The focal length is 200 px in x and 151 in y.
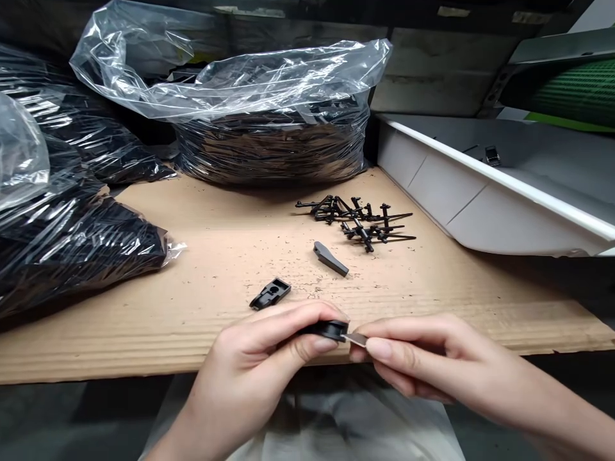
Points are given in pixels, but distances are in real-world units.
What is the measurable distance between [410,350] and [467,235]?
0.201 metres

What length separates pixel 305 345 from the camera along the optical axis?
12.1 centimetres

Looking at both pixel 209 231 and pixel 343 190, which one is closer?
pixel 209 231

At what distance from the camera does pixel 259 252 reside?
0.774 ft

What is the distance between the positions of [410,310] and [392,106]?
519 mm

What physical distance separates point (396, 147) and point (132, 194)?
1.537 feet

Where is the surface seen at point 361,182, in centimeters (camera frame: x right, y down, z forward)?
(10.3, -12.5, 40.0)

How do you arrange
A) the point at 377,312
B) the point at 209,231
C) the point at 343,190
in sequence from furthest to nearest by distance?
the point at 343,190 → the point at 209,231 → the point at 377,312

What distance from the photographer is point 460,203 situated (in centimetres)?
25.7

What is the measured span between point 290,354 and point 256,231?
0.183 metres

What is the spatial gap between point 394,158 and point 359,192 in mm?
124

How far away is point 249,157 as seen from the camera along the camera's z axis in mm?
247

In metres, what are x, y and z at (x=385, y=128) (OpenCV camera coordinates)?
(0.155, -0.273, 0.416)

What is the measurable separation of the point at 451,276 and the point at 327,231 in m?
0.153

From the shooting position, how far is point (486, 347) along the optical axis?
113mm

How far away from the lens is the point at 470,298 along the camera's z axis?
0.210 meters

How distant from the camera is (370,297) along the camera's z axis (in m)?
0.200

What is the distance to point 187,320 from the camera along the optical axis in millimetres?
169

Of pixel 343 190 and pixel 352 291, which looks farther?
pixel 343 190

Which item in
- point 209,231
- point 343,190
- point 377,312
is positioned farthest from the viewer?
point 343,190

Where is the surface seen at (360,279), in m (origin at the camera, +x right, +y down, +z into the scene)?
(0.055, 0.068, 0.218)

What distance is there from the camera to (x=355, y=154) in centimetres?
32.4
